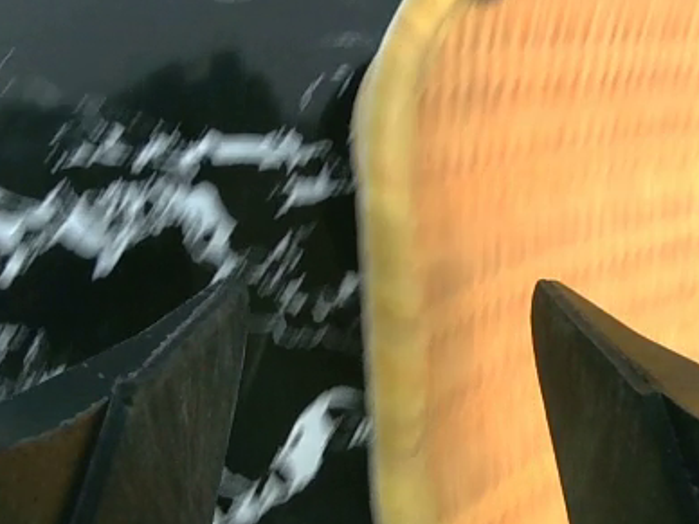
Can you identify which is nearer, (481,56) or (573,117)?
(481,56)

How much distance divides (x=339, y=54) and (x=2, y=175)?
0.403ft

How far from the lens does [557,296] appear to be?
0.131m

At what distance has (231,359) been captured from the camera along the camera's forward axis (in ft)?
0.459

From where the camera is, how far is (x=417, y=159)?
0.564 ft

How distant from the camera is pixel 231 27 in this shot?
0.247m

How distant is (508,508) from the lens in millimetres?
207

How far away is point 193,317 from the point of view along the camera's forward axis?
121 millimetres

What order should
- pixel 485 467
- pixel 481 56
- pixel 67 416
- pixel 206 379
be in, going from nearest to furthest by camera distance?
pixel 67 416 < pixel 206 379 < pixel 481 56 < pixel 485 467

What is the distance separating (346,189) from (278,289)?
0.147ft

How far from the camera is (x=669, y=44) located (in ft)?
0.703

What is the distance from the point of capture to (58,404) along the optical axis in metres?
0.087

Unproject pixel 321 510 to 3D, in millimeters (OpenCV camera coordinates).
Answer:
(-9, 80, 237)

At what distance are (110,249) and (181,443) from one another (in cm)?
12.5

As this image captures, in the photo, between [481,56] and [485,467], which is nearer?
[481,56]

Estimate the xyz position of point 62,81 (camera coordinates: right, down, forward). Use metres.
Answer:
(-0.090, -0.056, 0.222)

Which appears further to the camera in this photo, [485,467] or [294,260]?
[294,260]

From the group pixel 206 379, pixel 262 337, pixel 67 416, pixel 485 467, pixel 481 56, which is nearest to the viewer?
pixel 67 416

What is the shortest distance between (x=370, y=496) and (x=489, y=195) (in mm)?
116

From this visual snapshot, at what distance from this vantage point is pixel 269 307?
239 millimetres

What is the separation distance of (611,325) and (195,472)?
7.1 centimetres

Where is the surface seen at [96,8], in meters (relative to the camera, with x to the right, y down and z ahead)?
(-0.082, -0.083, 0.229)

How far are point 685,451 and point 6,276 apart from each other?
0.628ft
